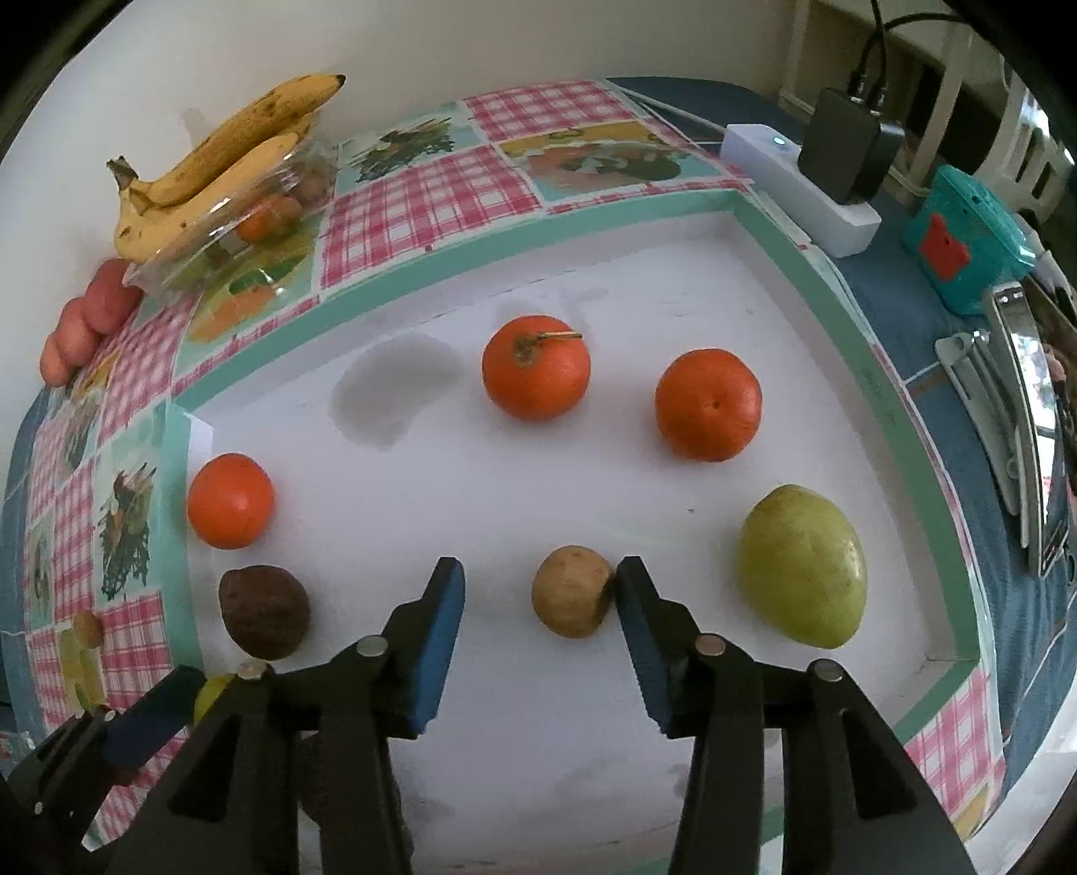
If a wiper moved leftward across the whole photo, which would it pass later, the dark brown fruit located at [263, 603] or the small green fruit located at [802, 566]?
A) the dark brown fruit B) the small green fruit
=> A
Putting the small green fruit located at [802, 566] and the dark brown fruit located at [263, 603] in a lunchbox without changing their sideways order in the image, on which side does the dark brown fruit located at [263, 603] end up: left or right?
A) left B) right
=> A
